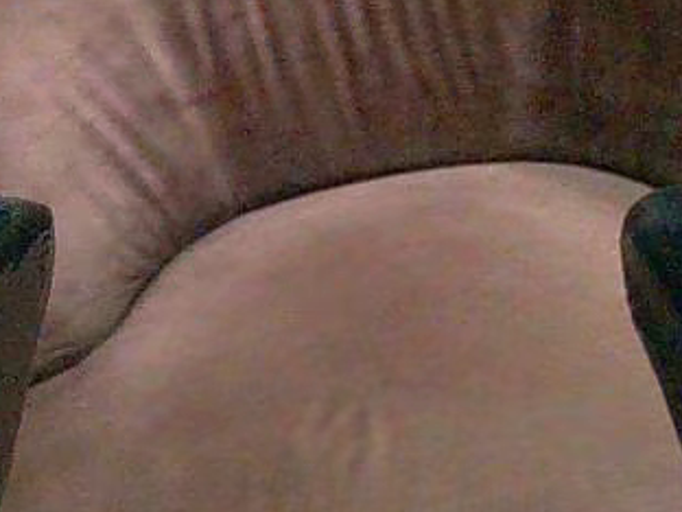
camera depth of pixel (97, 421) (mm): 706
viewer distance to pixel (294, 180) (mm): 904
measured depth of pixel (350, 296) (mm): 754
